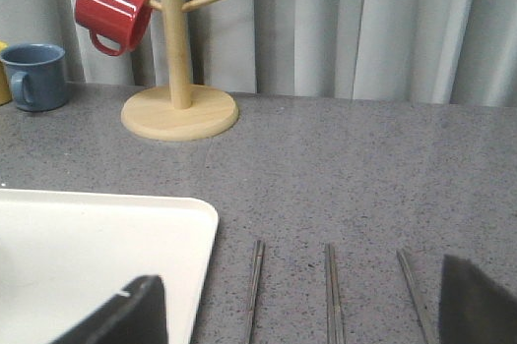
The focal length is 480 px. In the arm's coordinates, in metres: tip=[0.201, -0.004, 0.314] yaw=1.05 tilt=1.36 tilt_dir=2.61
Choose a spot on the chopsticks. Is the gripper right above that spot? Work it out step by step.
Chopsticks: pixel (333, 328)
Where the gripper would land: below the picture
Error right in the picture ≈ 0.023 m
Error up in the picture ≈ 0.167 m
Picture right, in the arm's axes = (cos(yaw), sin(yaw)) = (cos(1.05), sin(1.05)) = (0.498, 0.867)
Picture up, in the arm's axes = (-sin(yaw), cos(yaw)) = (-0.867, 0.498)
Move = error right × picture right + error up × picture up = 0.023 × (0.498, 0.867) + 0.167 × (-0.867, 0.498) = (-0.133, 0.103) m
New position = tip + move = (0.201, -0.004) + (-0.133, 0.103) = (0.068, 0.099) m
Distance to move = √((-0.133)² + 0.103²) = 0.168 m
Lined up (within 0.02 m)? 0.168 ≥ 0.02, so no
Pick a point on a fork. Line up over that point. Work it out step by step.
Fork: pixel (246, 328)
Where the gripper would land: below the picture
Error right in the picture ≈ -0.042 m
Error up in the picture ≈ 0.164 m
Picture right, in the arm's axes = (cos(yaw), sin(yaw)) = (cos(1.05), sin(1.05)) = (0.498, 0.867)
Picture up, in the arm's axes = (-sin(yaw), cos(yaw)) = (-0.867, 0.498)
Move = error right × picture right + error up × picture up = -0.042 × (0.498, 0.867) + 0.164 × (-0.867, 0.498) = (-0.163, 0.045) m
New position = tip + move = (0.201, -0.004) + (-0.163, 0.045) = (0.038, 0.041) m
Distance to move = √((-0.163)² + 0.045²) = 0.169 m
Already lined up (within 0.02 m)? 0.169 ≥ 0.02, so no
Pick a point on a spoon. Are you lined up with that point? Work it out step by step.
Spoon: pixel (426, 334)
Where the gripper would land: below the picture
Error right in the picture ≈ 0.094 m
Error up in the picture ≈ 0.166 m
Picture right, in the arm's axes = (cos(yaw), sin(yaw)) = (cos(1.05), sin(1.05)) = (0.498, 0.867)
Picture up, in the arm's axes = (-sin(yaw), cos(yaw)) = (-0.867, 0.498)
Move = error right × picture right + error up × picture up = 0.094 × (0.498, 0.867) + 0.166 × (-0.867, 0.498) = (-0.097, 0.164) m
New position = tip + move = (0.201, -0.004) + (-0.097, 0.164) = (0.104, 0.160) m
Distance to move = √((-0.097)² + 0.164²) = 0.191 m
Lined up (within 0.02 m)? 0.191 ≥ 0.02, so no
